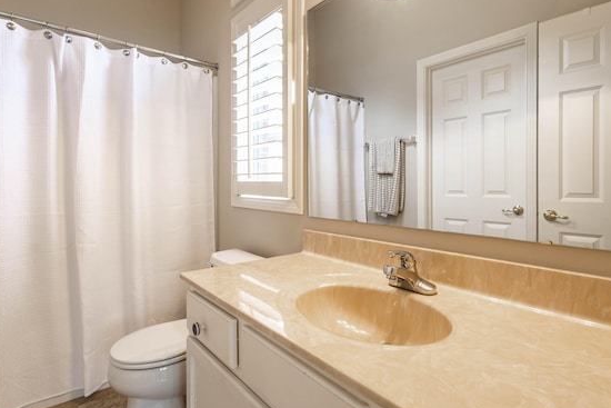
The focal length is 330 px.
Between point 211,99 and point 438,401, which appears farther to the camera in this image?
point 211,99

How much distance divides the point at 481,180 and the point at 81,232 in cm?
184

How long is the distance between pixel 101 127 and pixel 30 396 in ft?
4.51

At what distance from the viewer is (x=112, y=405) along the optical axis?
1.81 m

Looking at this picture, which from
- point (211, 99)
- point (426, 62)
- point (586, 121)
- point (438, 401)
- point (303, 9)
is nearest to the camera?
point (438, 401)

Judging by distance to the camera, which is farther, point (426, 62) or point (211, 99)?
point (211, 99)

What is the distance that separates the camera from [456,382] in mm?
511

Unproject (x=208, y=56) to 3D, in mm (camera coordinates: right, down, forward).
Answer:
(-646, -994, 2262)

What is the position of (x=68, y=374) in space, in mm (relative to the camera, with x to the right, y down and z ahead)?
(-1221, 877, 1833)

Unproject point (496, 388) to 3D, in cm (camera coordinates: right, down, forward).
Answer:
(29, 27, 49)

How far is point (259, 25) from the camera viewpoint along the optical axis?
172 cm

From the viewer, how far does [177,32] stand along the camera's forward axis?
2631mm

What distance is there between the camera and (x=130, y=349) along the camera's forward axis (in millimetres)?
1470

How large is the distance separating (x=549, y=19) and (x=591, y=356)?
74 centimetres

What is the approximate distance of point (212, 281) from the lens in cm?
109

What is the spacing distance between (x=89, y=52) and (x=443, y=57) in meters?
1.74

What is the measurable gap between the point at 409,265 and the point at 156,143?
1.63 metres

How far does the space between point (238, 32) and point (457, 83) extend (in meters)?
1.41

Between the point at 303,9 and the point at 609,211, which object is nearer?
the point at 609,211

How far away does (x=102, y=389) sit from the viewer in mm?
1921

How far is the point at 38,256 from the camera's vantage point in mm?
1722

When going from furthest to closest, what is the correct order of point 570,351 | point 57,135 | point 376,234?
1. point 57,135
2. point 376,234
3. point 570,351

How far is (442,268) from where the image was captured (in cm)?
97
